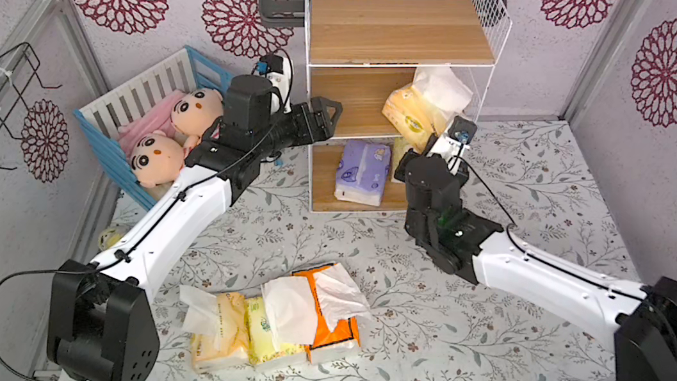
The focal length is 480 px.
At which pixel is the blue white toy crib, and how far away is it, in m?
(104, 117), 1.006 m
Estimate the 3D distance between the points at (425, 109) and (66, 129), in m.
0.782
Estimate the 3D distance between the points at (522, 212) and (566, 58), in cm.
40.3
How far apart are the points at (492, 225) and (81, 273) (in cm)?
48.9
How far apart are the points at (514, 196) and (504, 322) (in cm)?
31.1
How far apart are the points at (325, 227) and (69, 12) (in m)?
0.713
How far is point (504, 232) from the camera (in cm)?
60.5
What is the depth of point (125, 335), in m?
0.444
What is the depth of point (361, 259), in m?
0.989
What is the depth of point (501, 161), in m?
1.157
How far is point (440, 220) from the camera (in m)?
0.629
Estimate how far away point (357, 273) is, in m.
0.967
